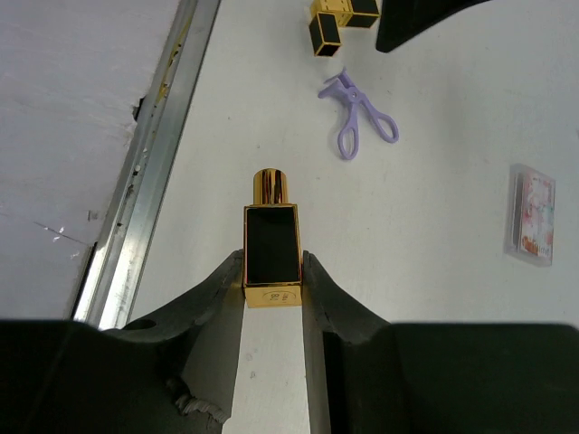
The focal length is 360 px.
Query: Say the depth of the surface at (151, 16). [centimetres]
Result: 32.5 cm.
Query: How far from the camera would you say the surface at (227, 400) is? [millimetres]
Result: 106 mm.
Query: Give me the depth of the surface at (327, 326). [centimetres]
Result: 7.3 cm.
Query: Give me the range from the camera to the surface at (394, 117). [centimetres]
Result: 40.0 cm.
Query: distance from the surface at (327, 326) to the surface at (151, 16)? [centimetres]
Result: 35.6 cm.
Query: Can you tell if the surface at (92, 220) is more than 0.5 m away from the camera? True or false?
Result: False.
